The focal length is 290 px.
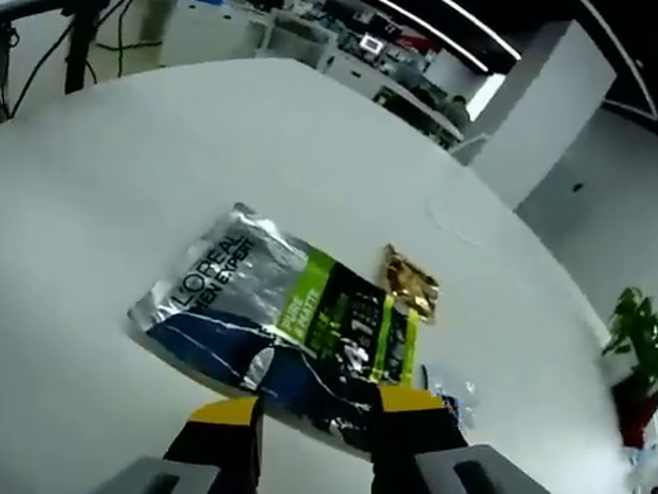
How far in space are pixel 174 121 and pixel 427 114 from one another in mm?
2237

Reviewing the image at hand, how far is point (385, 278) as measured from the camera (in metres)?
0.247

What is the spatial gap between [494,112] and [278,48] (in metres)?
2.101

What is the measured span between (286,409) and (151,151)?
0.228 meters

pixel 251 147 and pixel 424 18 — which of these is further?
pixel 424 18

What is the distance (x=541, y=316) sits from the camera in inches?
16.25

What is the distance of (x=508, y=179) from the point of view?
242.2cm

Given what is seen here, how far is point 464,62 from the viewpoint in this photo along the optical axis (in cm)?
385.8

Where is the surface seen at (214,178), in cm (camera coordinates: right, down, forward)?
(-9.5, -5.8, 22.4)

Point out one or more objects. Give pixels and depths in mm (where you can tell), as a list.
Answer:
- small gold sachet (409, 285): 247 mm
- round white table (40, 282)

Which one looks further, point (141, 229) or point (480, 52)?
point (480, 52)

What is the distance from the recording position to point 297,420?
0.130 metres

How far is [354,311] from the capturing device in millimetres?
193

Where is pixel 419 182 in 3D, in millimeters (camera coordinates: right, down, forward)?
(160, -113, 486)

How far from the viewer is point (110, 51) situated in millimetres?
1795

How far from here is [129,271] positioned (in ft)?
0.444

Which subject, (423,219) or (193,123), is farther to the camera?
(423,219)

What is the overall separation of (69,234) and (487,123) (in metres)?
3.069
